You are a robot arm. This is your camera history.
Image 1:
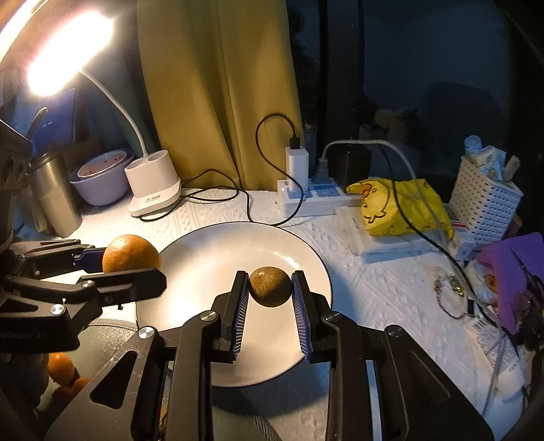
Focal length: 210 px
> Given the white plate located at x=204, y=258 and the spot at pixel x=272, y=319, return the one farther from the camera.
The white plate located at x=204, y=258
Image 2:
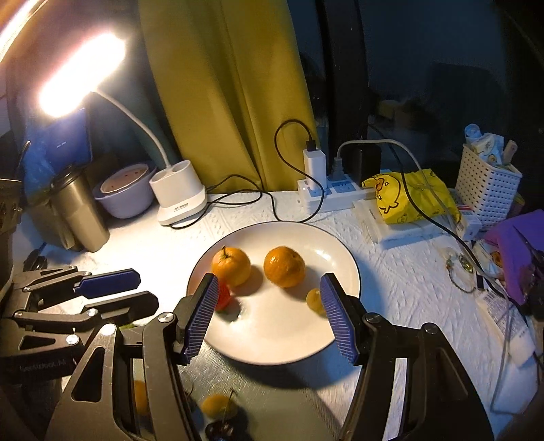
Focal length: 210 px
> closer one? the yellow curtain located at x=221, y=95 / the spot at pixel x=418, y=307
The spot at pixel x=418, y=307
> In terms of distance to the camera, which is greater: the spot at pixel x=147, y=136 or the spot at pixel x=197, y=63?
The spot at pixel x=147, y=136
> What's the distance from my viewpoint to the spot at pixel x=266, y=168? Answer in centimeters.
37.1 cm
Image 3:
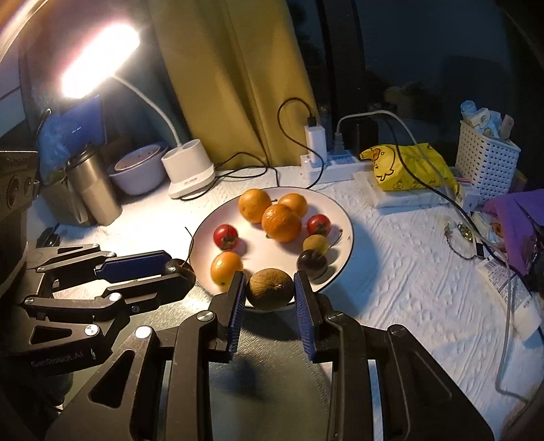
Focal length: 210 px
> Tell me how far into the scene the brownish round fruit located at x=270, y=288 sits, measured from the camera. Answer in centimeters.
10.9 cm
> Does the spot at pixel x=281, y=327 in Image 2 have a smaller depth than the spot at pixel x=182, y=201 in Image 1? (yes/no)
Yes
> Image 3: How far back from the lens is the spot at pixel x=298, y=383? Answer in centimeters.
12.2 cm
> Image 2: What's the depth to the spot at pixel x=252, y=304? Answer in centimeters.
20.7 cm
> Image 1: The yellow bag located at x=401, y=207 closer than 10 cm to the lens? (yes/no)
No
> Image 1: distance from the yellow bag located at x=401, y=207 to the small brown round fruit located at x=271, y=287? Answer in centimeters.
17.7 cm
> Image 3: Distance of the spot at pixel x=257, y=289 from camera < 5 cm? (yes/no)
No
